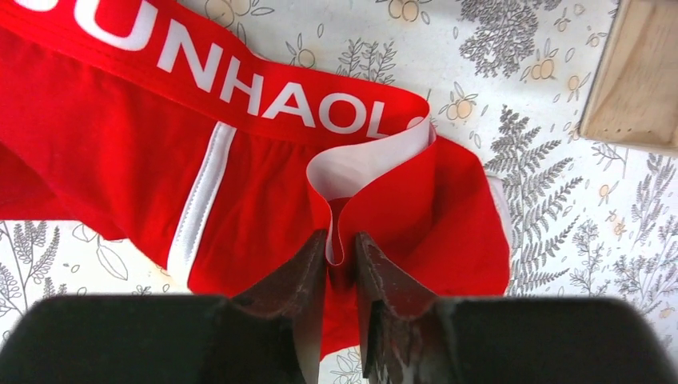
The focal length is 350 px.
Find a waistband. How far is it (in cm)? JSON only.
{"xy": [142, 39], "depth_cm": 11.4}
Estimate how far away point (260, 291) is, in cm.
8.1
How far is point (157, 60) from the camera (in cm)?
11.8
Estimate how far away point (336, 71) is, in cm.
17.2
